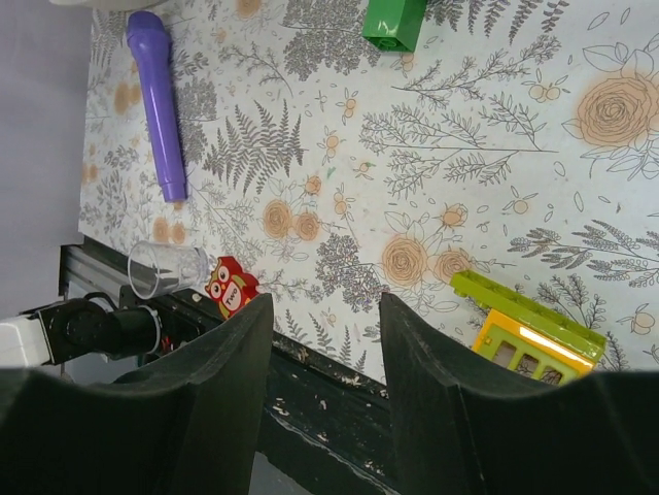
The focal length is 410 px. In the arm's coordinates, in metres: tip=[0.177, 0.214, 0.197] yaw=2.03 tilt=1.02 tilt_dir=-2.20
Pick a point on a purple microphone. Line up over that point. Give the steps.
Purple microphone: pixel (157, 98)
Going straight down, the gripper lands at: (466, 277)
Gap right in the image: about -0.370 m
Gap up in the image: about 0.196 m
Image right, in the arm's axes = (cos(yaw), sin(yaw)) = (cos(2.03), sin(2.03)) = (-0.443, 0.896)
Image up, in the arm's axes = (-sin(yaw), cos(yaw)) = (-0.896, -0.443)
Move = gap right * image right + gap up * image up = -0.370 * (-0.443, 0.896) + 0.196 * (-0.896, -0.443) = (-0.012, -0.418) m
Goal = tip + move = (0.177, 0.214) + (-0.012, -0.418) = (0.165, -0.204) m
Length of the move = sqrt((-0.012)^2 + (-0.418)^2) = 0.418 m
Already lined up (within 0.02 m)? 0.418 >= 0.02, so no
